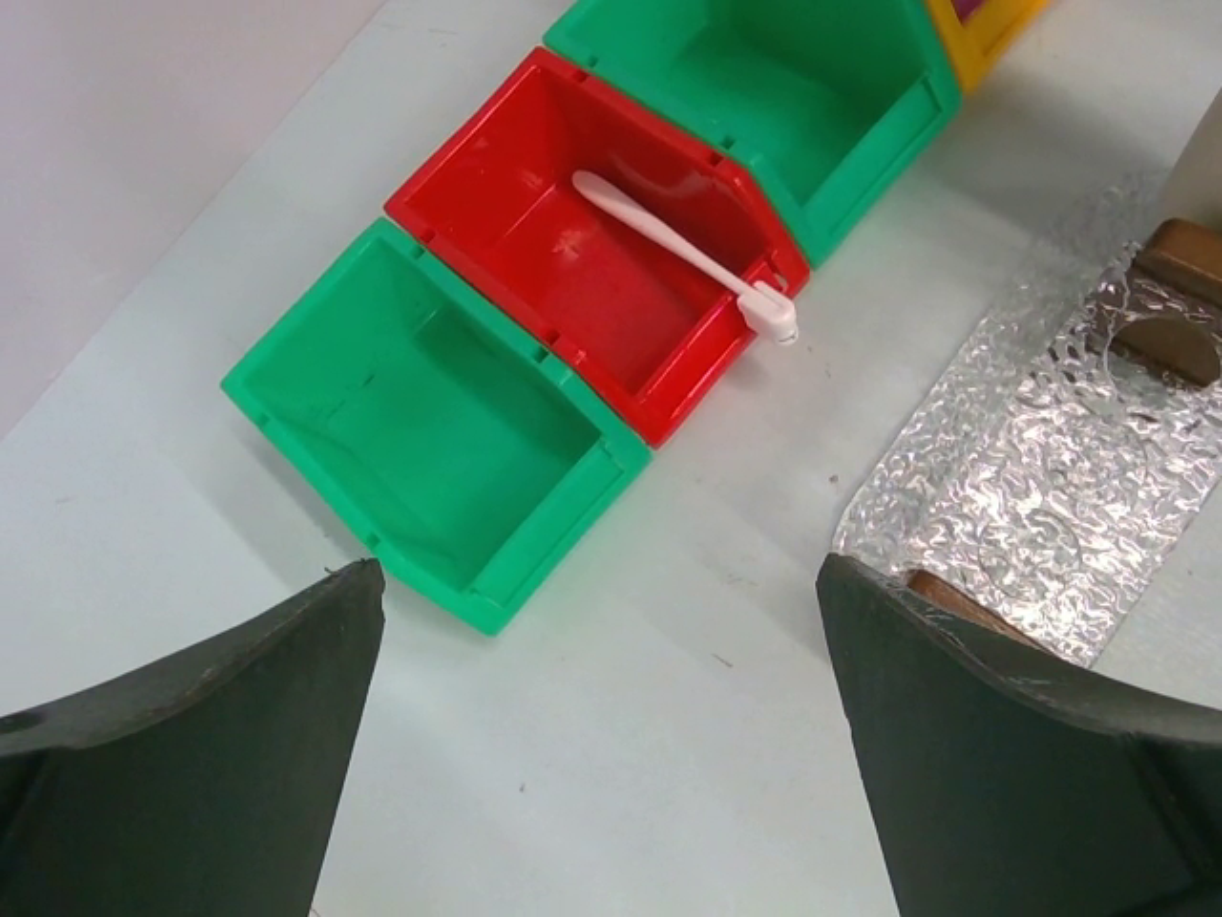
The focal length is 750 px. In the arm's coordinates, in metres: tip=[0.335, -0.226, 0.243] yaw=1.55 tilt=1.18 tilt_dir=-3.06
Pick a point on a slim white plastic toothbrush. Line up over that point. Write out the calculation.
Slim white plastic toothbrush: pixel (770, 314)
Where the gripper would land: (729, 630)
Error right in the image: about 0.031 m
Error up in the image: about 0.137 m
Image right, in the arm's axes = (cos(yaw), sin(yaw)) = (cos(1.55), sin(1.55)) = (0.021, 1.000)
Image up, in the arm's axes = (-sin(yaw), cos(yaw)) = (-1.000, 0.021)
Move = error right * image right + error up * image up = 0.031 * (0.021, 1.000) + 0.137 * (-1.000, 0.021) = (-0.136, 0.034) m
New position = tip + move = (0.335, -0.226) + (-0.136, 0.034) = (0.199, -0.192) m
Distance to move = sqrt((-0.136)^2 + 0.034^2) = 0.140 m
Lined up to begin with (within 0.02 m)? 0.140 >= 0.02, so no
